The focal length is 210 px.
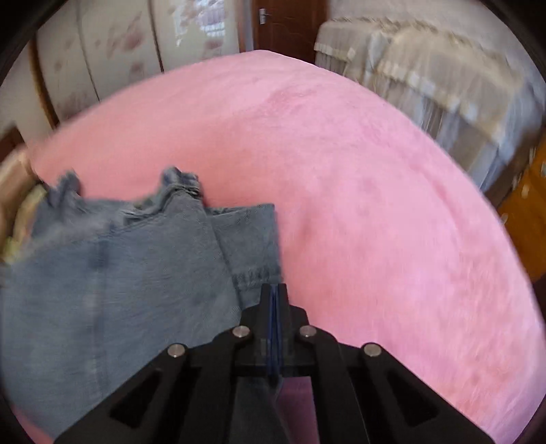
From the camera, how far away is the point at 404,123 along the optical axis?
0.842 feet

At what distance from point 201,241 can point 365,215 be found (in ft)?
0.405

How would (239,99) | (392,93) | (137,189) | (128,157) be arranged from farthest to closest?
1. (392,93)
2. (239,99)
3. (128,157)
4. (137,189)

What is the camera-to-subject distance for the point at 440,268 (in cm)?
12.6

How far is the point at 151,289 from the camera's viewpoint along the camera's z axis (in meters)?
0.119

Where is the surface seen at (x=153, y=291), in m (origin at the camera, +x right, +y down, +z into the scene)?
(-0.081, 0.037, 0.119)

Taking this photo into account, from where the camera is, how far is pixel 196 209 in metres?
0.145

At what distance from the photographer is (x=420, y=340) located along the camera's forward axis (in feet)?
0.325

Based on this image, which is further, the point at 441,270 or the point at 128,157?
the point at 128,157

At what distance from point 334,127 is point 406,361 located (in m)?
0.256

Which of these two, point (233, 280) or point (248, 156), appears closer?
point (233, 280)

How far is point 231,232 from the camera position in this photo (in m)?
0.137

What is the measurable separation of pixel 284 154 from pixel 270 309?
0.519ft

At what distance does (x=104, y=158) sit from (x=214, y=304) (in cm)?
33.2

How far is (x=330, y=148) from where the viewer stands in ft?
0.672

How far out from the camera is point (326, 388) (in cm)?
4.8

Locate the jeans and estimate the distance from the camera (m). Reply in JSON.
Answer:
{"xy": [119, 273], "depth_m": 0.127}

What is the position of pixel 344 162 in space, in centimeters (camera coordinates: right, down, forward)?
(7.0, -7.3, 19.1)
